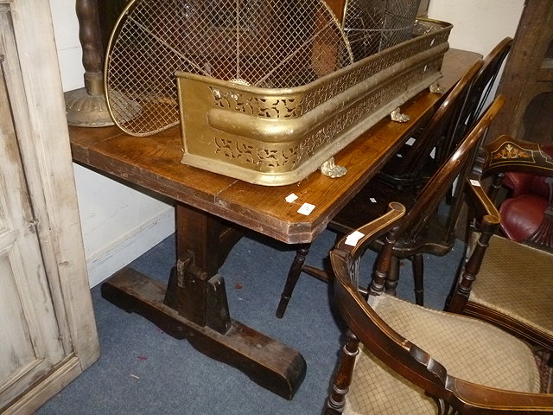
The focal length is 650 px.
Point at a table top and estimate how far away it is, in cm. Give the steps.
Position in the image: (259, 198)
Edge pixels: (76, 160), (480, 56)
Size in the image = √((480 − 76)² + (160 − 56)²) = 417 px
True size ≈ 122.8 cm
Depth = focal length × true size ÷ size in the image = 650 × 122.8 ÷ 417 = 191.4 cm
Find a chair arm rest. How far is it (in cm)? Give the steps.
Position in the image: (480, 199)
Edge pixels: (467, 177), (498, 223)
Size in the image = √((498 − 467)² + (223 − 177)²) = 55 px
True size ≈ 19.1 cm
Depth = focal length × true size ÷ size in the image = 650 × 19.1 ÷ 55 = 225.7 cm
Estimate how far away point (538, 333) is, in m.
2.170
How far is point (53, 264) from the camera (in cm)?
218.7
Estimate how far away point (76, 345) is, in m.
2.435
